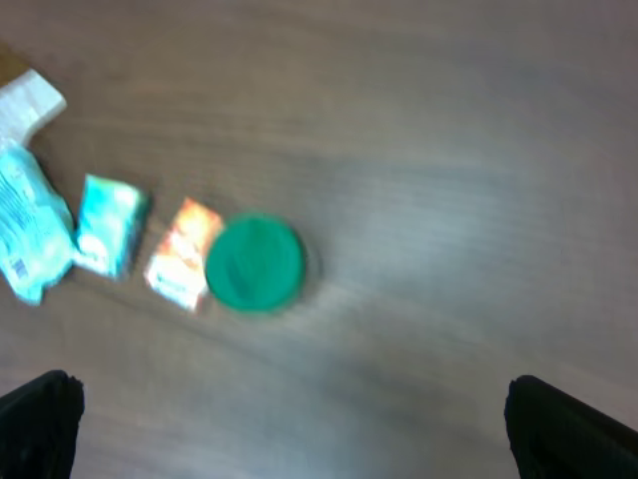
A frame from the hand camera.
> Does the point at (548, 201) sit beyond the 0.2m mark from the camera? (Y/N)
Y
> How far is the point at (394, 296) from where the picture was taken, in meters? Reply in plain English.
The point at (394, 296) has a depth from the camera of 0.341m.
> Along the viewing direction, how far away is the point at (625, 185), in meters? Reply in plain English.
The camera is separated from the point at (625, 185) by 0.327m.
> Is the point at (358, 353) less than 0.2m away from where the picture was taken? (Y/N)
N
